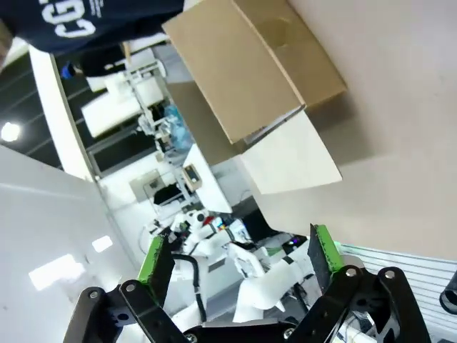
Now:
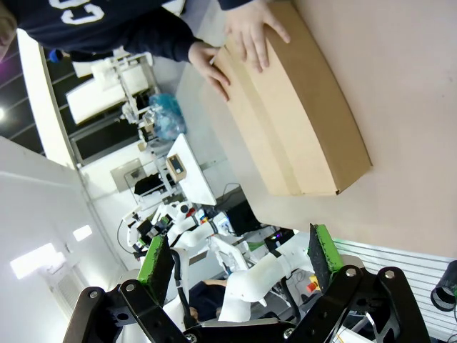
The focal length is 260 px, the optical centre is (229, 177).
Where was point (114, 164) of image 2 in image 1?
[133, 175]
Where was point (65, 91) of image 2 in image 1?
[80, 106]
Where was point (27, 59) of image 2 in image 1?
[40, 75]
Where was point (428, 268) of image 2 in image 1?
[438, 270]
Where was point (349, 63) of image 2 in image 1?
[339, 66]
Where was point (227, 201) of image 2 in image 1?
[243, 208]
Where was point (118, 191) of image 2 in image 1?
[138, 201]
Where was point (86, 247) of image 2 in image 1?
[106, 258]
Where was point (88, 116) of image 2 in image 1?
[104, 129]
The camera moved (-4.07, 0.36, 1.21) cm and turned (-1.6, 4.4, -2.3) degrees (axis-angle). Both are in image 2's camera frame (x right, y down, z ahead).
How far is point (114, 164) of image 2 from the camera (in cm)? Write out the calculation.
Match in image 1: (133, 175)
Lens distortion: too large to triangulate
Depth by eye ≈ 500.2 cm
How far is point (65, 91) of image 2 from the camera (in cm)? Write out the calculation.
Match in image 1: (80, 106)
Lens distortion: too large to triangulate
Depth by eye ≈ 435.8 cm
